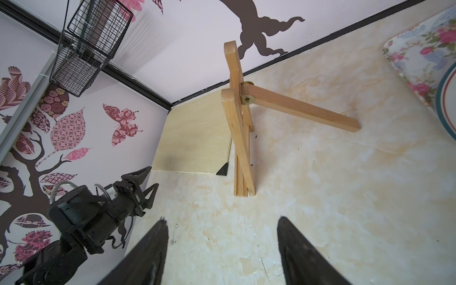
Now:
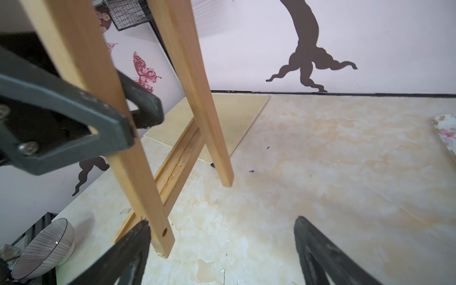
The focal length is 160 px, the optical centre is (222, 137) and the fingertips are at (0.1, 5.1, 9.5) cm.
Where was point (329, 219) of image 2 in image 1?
[324, 182]
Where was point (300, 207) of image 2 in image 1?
[299, 181]
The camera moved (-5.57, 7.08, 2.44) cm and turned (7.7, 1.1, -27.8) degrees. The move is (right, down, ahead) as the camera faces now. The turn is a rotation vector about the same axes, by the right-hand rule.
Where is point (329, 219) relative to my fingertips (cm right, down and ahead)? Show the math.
Same point in image 1: (324, 182)
Lens distortion: small
Corrected for the turn = (324, 182) rotated by (-7.7, -1.1, 27.8) degrees = (287, 250)
Parallax in x = 287 - 329 = -42 px
Pixels from centre = 287 - 222 = 65 px
Depth = (focal length * move right - pixels from centre * move ahead) / parallax = (160 * (-5.57) - 65 * 2.44) / (-42) = (-891.2 - 158.6) / (-42) = -1049.8 / (-42) = 25.0 cm
Right of the camera ≈ 16.9 cm
Down from the camera ≈ 12.0 cm
Offset = (right, down, depth) - fingertips = (16.9, 12.0, 25.0) - (0.1, 5.1, 9.5) = (16.8, 6.9, 15.5) cm
Would closing now pinch that exact spot? no
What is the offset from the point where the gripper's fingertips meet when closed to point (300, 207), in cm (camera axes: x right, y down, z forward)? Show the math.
Same point in image 1: (299, 181)
Lens distortion: small
Corrected for the turn = (299, 181) rotated by (-7.7, -1.1, 27.8) degrees = (264, 237)
Parallax in x = 264 - 300 = -36 px
Pixels from centre = 264 - 222 = 42 px
Depth = (focal length * move right - pixels from centre * move ahead) / parallax = (160 * (-5.57) - 42 * 2.44) / (-36) = (-891.2 - 102.48) / (-36) = -993.68 / (-36) = 27.6 cm
Right of the camera ≈ 13.6 cm
Down from the camera ≈ 11.3 cm
Offset = (right, down, depth) - fingertips = (13.6, 11.3, 27.6) - (0.1, 5.1, 9.5) = (13.5, 6.2, 18.1) cm
Would closing now pinch that exact spot? no
